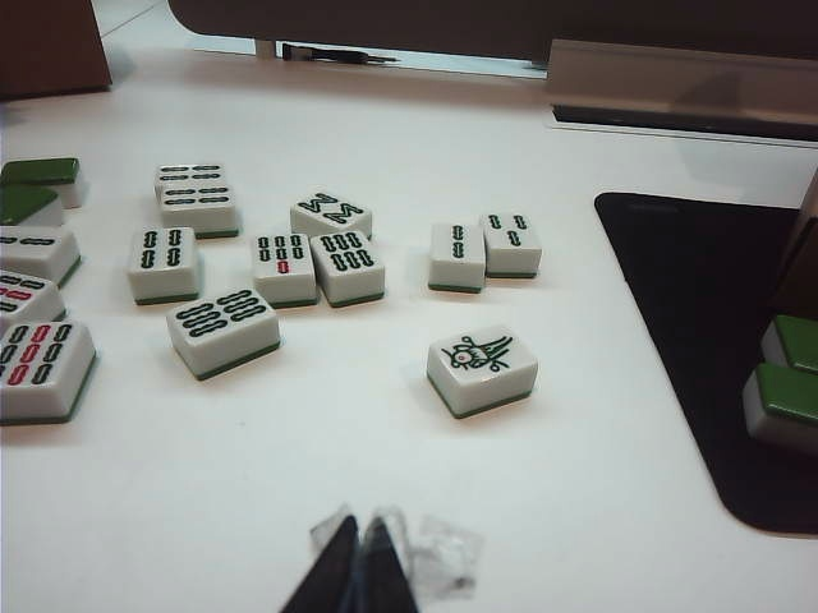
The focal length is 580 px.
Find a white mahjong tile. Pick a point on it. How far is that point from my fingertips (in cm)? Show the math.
Where the fingertips would meet: pixel (363, 540), depth ≈ 9.5 cm
White mahjong tile: pixel (220, 332), depth ≈ 27.2 cm
Ahead = object depth - fingertip depth = 27.2 - 9.5 = 17.7 cm
Right of the fingertips ≈ -8.4 cm
Down from the fingertips ≈ -2.6 cm
Straight-line distance = sqrt(ahead^2 + right^2 + down^2) = sqrt(17.7^2 + (-8.4)^2 + (-2.6)^2) = 19.8 cm
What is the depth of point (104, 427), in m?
0.25
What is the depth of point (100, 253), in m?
0.35
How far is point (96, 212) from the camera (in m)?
0.39
